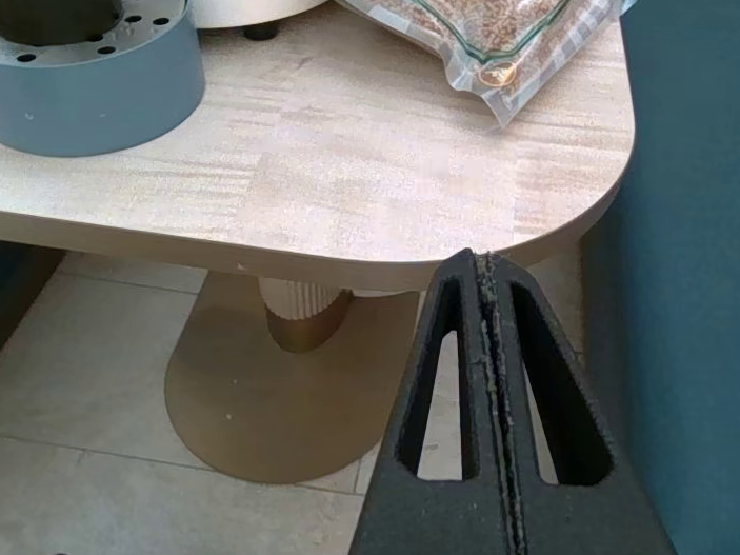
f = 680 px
depth to pixel 254,498: 93.1cm
real distance pixel 250,204 to pixel 568,46: 20.6cm
estimated 3D distance, pixel 179,371 to pixel 257,483: 23.4cm
pixel 179,371 distance from viewpoint: 106.9cm
pixel 250,204 distance to camera: 32.1cm
pixel 292,391 z distance from camera: 104.0cm
camera proximity pixel 170,119 vs pixel 257,483: Pixel 170,119
viewer distance to pixel 568,46: 38.5cm
